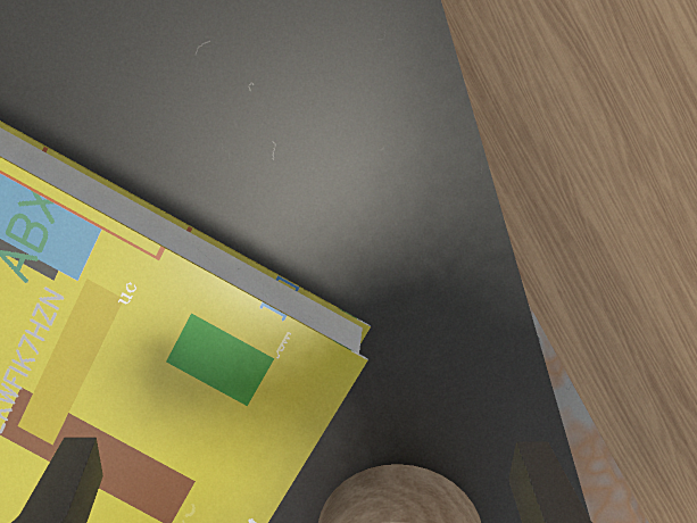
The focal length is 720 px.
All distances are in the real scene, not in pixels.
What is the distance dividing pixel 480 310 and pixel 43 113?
0.137 metres

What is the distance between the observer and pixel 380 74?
0.193 metres

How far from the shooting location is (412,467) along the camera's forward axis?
218 mm

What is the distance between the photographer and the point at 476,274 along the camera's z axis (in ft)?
0.673

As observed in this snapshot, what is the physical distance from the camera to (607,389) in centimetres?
87.0

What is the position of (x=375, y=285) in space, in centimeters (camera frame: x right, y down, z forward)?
(0.8, 0.7, 20.8)

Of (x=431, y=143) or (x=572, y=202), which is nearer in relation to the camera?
(x=431, y=143)

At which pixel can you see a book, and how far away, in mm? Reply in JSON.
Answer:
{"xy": [50, 334], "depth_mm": 188}

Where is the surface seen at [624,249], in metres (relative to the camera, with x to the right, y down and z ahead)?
(0.313, -0.014, 0.828)

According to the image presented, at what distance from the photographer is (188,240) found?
0.654 ft

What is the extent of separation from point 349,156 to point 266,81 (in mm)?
31

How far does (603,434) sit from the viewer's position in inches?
34.80

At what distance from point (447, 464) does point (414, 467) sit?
1.0cm

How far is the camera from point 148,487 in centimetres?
19.8

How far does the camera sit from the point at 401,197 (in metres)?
0.201

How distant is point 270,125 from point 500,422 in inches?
4.34
